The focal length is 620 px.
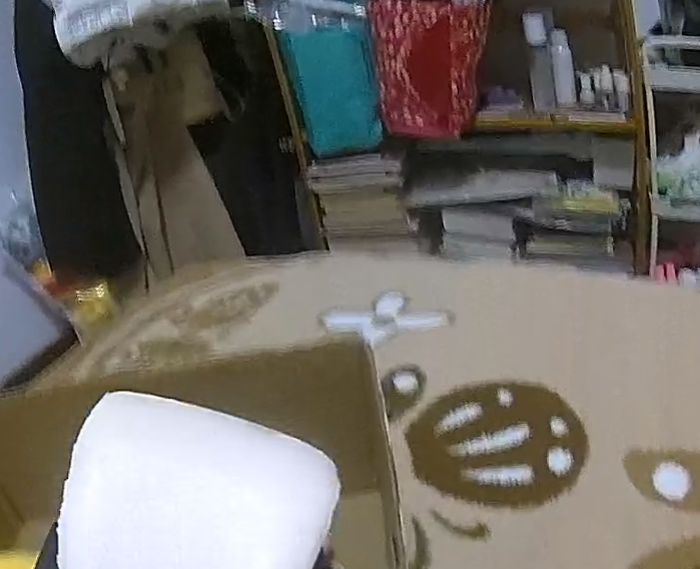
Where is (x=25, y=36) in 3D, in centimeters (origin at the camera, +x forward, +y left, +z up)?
(103.4, 59.7, 51.9)

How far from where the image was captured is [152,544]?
0.294 ft

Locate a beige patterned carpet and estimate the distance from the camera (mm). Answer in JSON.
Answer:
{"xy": [682, 520], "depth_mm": 303}

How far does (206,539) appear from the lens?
0.299 feet

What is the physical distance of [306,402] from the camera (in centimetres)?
31.9

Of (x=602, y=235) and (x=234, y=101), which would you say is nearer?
(x=602, y=235)

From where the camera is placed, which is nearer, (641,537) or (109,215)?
(641,537)

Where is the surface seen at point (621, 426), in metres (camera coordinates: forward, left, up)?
(0.379, -0.186, -0.084)

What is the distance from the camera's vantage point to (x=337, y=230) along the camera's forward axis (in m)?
1.29

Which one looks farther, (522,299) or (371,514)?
(522,299)

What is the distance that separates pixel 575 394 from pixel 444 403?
0.316 ft

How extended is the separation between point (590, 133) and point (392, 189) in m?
0.42

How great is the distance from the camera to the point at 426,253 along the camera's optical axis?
1306 millimetres

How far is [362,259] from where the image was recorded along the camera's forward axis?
2.199 ft

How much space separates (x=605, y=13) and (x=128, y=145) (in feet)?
3.42

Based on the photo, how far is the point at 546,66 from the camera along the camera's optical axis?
1130 millimetres

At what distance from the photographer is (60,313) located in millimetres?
1406

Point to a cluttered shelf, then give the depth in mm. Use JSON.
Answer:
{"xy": [462, 49], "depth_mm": 1021}

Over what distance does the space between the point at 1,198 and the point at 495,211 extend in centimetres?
106.6
